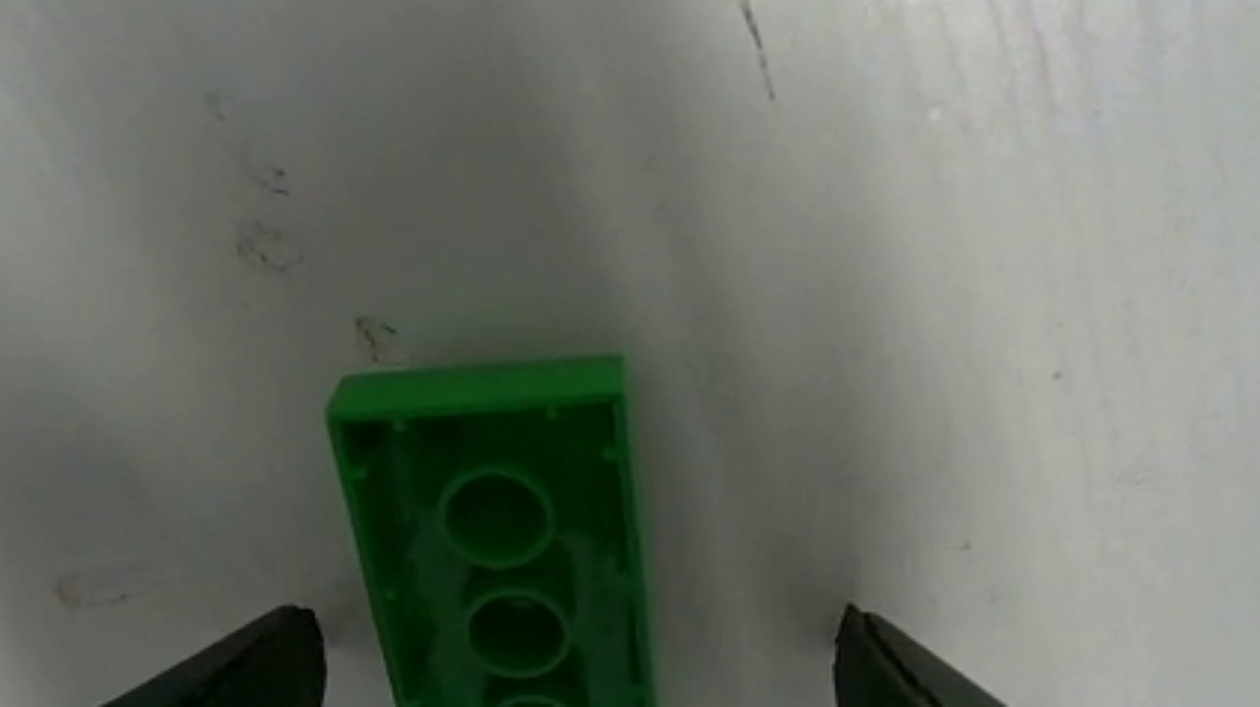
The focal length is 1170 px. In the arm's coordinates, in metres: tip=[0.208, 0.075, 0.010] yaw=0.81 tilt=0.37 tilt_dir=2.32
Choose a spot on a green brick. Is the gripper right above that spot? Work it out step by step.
Green brick: pixel (497, 598)
Spot straight below the gripper: (575, 634)
Gap right in the picture ~ -0.010 m
Gap up in the picture ~ 0.009 m
Picture right, in the arm's axes = (cos(yaw), sin(yaw)) = (cos(0.81), sin(0.81)) = (0.689, 0.724)
Picture up, in the arm's axes = (-sin(yaw), cos(yaw)) = (-0.724, 0.689)
Move = gap right * picture right + gap up * picture up = -0.010 * (0.689, 0.724) + 0.009 * (-0.724, 0.689) = (-0.013, -0.001) m
New position = tip + move = (0.208, 0.075) + (-0.013, -0.001) = (0.195, 0.074) m
Distance to move = sqrt((-0.013)**2 + (-0.001)**2) = 0.013 m
Lined up (within 0.02 m)? 0.013 < 0.02, so yes
